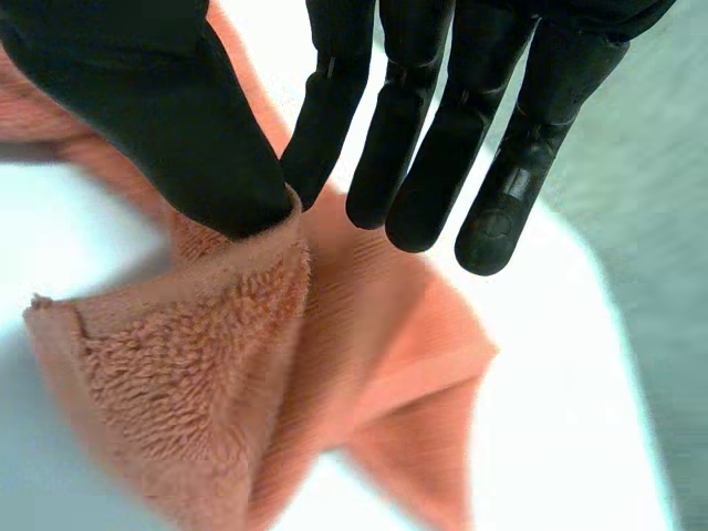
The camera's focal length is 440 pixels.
Q: Need depth of the point at (x=656, y=50) from the camera. In centimetres, please.
A: The range from the camera to the point at (x=656, y=50) is 55.5 centimeters.
Q: How distant is the point at (x=627, y=417) from the point at (x=656, y=50)? In centimetres, please.
A: In the real scene, the point at (x=656, y=50) and the point at (x=627, y=417) are separated by 47.2 centimeters, point to point.
Q: Compute the depth of the point at (x=283, y=48) in camera coordinates. In centimetres, please.
A: Looking through the camera, the point at (x=283, y=48) is about 40.1 centimeters away.
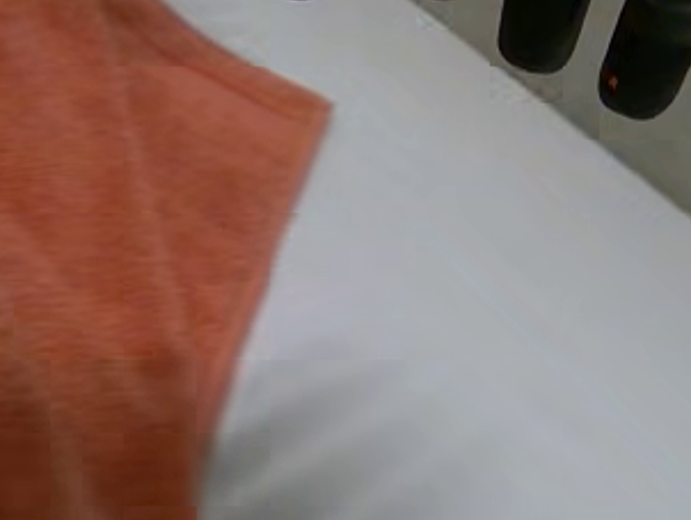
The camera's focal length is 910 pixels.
Q: Need depth of the point at (x=479, y=159) from the camera. In centimetres, please.
A: The range from the camera to the point at (x=479, y=159) is 58.3 centimeters.
Q: How distant is the point at (x=479, y=159) from the point at (x=412, y=298)? In centimetres, please.
A: In the real scene, the point at (x=412, y=298) and the point at (x=479, y=159) are separated by 19.3 centimeters, point to point.
Q: Compute the depth of the point at (x=310, y=397) in camera coordinates. In centimetres, please.
A: Looking through the camera, the point at (x=310, y=397) is about 33.1 centimeters away.
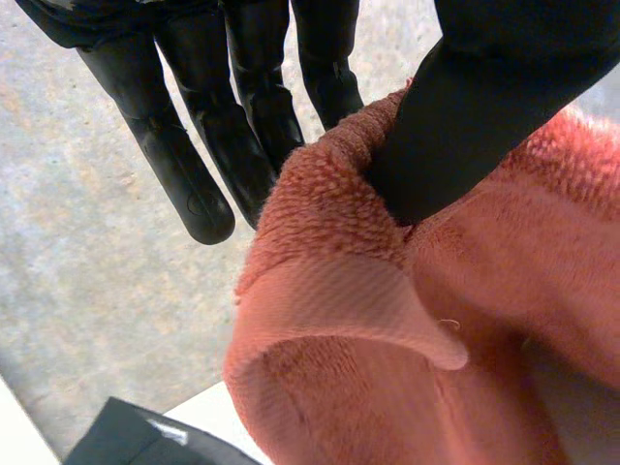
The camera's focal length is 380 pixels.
Q: Need depth of the point at (x=134, y=431) from the camera. In centimetres, please.
A: The range from the camera to the point at (x=134, y=431) is 47.7 centimeters.
Q: How distant is the point at (x=75, y=287) from the point at (x=171, y=435)? In centimetres, please.
A: In the real scene, the point at (x=171, y=435) and the point at (x=75, y=287) are separated by 32.5 centimeters, point to point.
Q: Compute the depth of the point at (x=172, y=290) in camera coordinates. In centimetres, please.
A: Looking through the camera, the point at (x=172, y=290) is about 69.5 centimeters away.
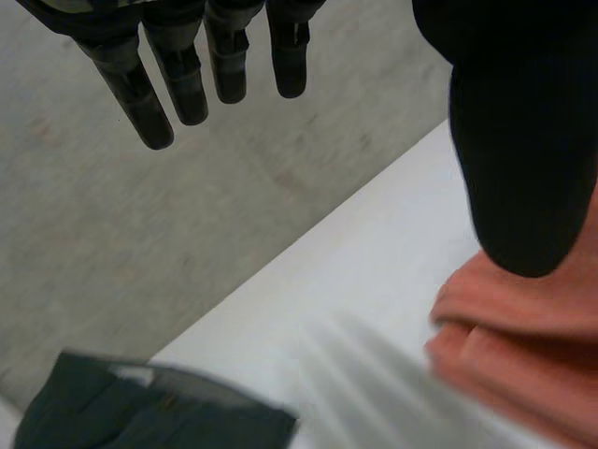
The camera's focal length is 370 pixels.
Q: Need depth of the point at (x=27, y=244) from the camera. In centimetres, please.
A: The range from the camera to the point at (x=27, y=244) is 58.5 centimeters.
Q: How distant is the point at (x=190, y=431) from the point at (x=373, y=365)? In centimetres, please.
A: In the real scene, the point at (x=373, y=365) and the point at (x=190, y=431) are separated by 17.3 centimeters, point to point.
Q: Compute the depth of the point at (x=90, y=205) in camera coordinates. In centimetres, please.
A: Looking through the camera, the point at (x=90, y=205) is about 60.7 centimeters away.
